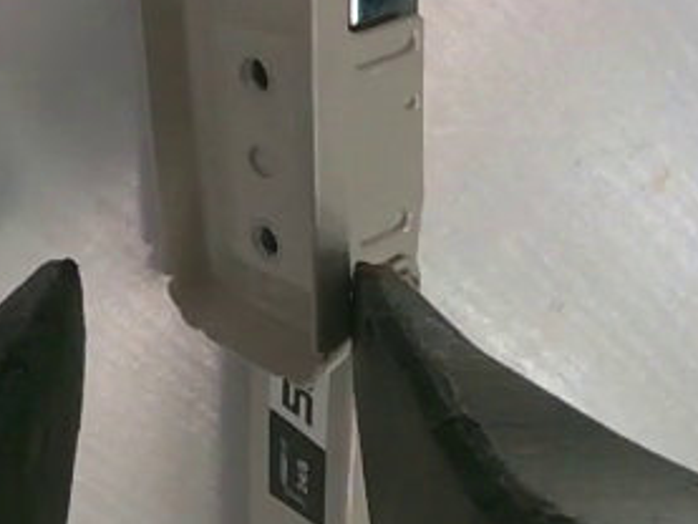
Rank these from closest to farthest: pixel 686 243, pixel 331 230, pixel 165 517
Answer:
1. pixel 331 230
2. pixel 165 517
3. pixel 686 243

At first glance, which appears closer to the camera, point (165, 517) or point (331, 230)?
point (331, 230)

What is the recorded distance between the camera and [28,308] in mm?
118

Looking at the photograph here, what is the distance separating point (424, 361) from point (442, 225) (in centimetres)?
9.1

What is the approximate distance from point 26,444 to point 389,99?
0.235 ft

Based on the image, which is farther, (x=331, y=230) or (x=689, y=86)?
(x=689, y=86)

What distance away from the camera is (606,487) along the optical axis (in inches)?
3.03

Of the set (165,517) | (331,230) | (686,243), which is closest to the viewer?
(331,230)

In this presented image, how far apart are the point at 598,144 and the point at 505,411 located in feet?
0.388

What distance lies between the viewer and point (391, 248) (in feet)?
0.525

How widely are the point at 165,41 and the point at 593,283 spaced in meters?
0.104

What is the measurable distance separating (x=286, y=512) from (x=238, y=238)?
53 millimetres

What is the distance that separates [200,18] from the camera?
0.144m

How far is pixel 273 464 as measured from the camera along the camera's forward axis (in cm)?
18.4

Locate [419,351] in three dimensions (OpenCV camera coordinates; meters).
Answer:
(0.006, 0.008, 0.109)

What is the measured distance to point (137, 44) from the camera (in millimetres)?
155

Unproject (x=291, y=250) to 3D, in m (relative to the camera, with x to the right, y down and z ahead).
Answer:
(-0.008, -0.002, 0.150)

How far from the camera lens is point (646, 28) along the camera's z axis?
197mm

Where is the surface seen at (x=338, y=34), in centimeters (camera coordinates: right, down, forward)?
(-0.2, -2.9, 13.6)

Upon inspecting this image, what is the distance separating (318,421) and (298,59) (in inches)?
2.40

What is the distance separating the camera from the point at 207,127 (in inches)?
6.00

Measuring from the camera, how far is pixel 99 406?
7.06 inches
